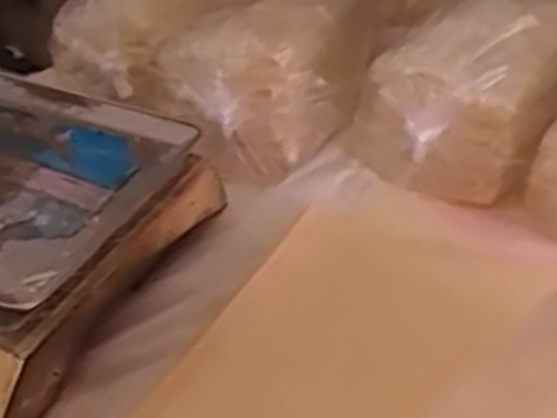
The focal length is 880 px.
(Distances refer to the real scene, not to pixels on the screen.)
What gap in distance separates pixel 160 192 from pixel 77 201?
0.062 metres

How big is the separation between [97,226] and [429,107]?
0.289 meters

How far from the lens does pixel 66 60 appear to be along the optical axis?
34.16 inches

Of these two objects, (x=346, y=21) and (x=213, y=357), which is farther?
(x=346, y=21)

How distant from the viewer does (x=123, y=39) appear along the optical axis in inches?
32.55

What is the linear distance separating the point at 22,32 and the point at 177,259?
2.080 feet

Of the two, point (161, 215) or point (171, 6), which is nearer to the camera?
point (161, 215)

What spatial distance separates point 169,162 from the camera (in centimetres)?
67.8

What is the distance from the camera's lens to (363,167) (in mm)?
780

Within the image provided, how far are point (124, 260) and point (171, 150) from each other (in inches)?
3.84

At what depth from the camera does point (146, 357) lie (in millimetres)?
648

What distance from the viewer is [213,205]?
734 mm

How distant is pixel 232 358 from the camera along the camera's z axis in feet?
1.994

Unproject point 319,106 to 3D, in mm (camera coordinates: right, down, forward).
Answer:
(36, -88, 767)

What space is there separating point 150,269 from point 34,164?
0.123 meters

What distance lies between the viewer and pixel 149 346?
2.149 feet

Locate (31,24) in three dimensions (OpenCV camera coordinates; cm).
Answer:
(-33.5, -24.9, 120.6)

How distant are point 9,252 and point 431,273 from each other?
0.301 metres

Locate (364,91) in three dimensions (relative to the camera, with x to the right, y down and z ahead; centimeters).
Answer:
(7.4, -10.2, 77.2)

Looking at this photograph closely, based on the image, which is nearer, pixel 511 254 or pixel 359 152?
pixel 511 254

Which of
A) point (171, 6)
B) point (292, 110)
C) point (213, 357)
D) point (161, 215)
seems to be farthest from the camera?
point (171, 6)

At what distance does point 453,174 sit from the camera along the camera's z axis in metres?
0.745

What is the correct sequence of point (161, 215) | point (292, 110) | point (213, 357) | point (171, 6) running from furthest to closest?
point (171, 6)
point (292, 110)
point (161, 215)
point (213, 357)
